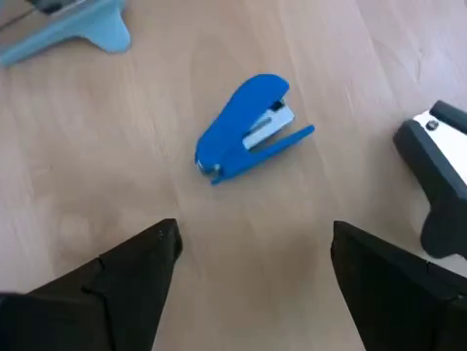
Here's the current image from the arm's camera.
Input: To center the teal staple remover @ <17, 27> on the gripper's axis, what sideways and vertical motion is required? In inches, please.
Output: 3.1 inches to the left and 2.6 inches up.
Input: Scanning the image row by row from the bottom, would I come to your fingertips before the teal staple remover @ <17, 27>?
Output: Yes.
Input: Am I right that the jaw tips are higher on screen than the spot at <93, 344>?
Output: Yes.
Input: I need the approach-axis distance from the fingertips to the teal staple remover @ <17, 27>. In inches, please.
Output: About 0.8 inches.
